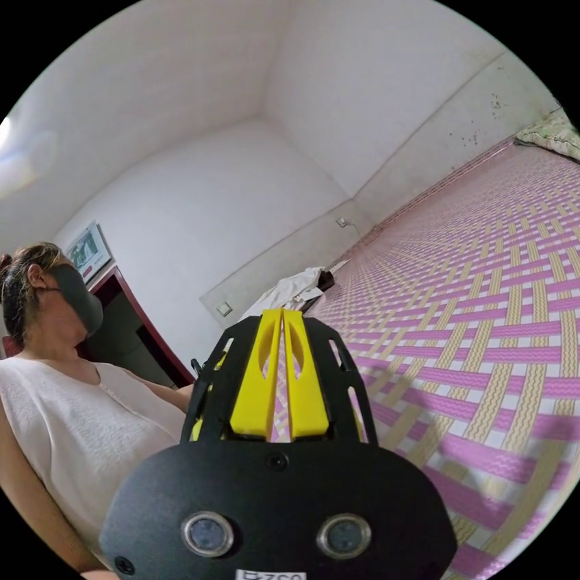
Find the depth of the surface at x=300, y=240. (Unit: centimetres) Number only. 177.4
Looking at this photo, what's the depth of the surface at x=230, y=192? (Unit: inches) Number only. 67.5
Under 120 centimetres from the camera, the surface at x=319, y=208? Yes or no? no
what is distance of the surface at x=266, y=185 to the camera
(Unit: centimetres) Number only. 180.7
